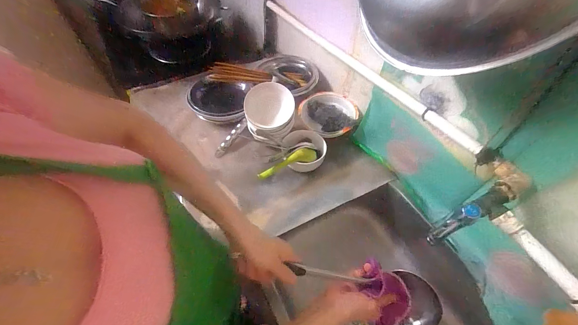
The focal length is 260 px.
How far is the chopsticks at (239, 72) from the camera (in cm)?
71.6
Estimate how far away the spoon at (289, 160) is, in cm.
57.8
